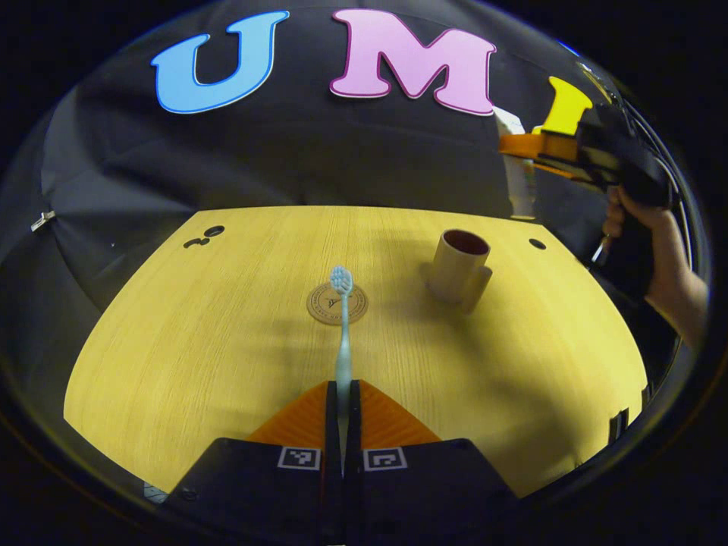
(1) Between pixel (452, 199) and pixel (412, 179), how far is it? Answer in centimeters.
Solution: Estimated: 12.9 cm.
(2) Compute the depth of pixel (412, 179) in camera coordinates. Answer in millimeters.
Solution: Close to 540 mm.
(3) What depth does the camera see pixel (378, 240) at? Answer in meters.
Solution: Approximately 0.473 m.
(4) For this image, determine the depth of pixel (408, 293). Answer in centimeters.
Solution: The camera is 35.8 cm from pixel (408, 293).
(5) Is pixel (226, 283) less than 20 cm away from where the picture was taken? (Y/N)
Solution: N
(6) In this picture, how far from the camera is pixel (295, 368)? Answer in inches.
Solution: Roughly 9.7 in.
